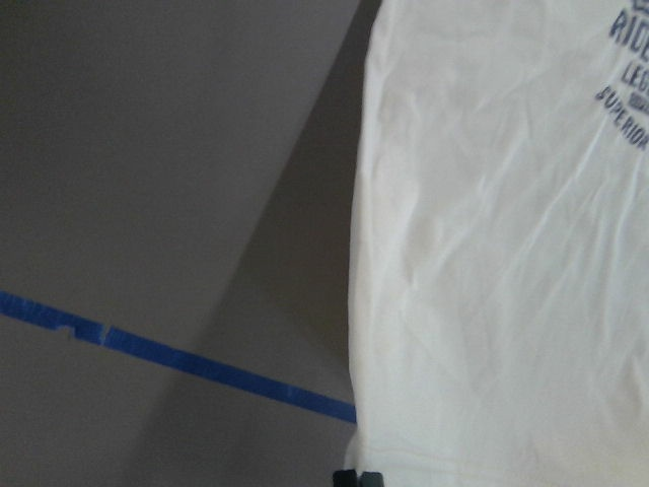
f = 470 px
The range from the camera to the spot at pixel (144, 77) is 21.0 centimetres.
From the camera, the spot at pixel (579, 424) is more distant than the spot at pixel (16, 160) by 9.5 centimetres.
The spot at pixel (80, 41) lies at roughly 20.1 centimetres from the camera.
The spot at pixel (405, 287) has a depth from the camera of 24.7 centimetres.
Between the spot at pixel (80, 41) and the spot at pixel (144, 77), the distance is 2.9 centimetres.
